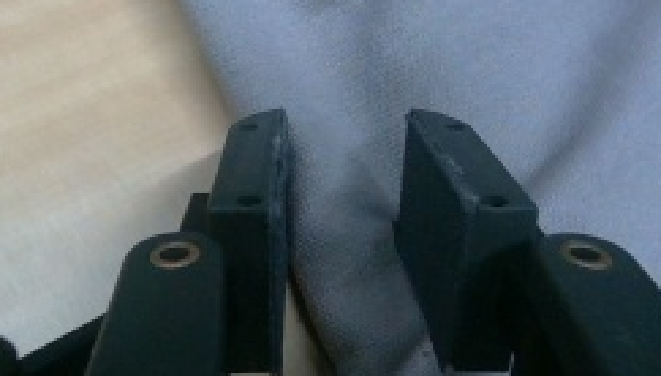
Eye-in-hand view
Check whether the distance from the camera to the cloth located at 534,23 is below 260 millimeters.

Yes.

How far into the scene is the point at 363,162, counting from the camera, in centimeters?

It's roughly 10.3 centimeters from the lens.

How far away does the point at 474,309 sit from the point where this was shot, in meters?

0.077 meters, roughly.

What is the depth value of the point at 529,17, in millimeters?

Close to 125 millimeters.

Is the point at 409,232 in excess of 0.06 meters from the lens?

Yes.

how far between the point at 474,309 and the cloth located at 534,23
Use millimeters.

About 73 millimeters, straight-line.

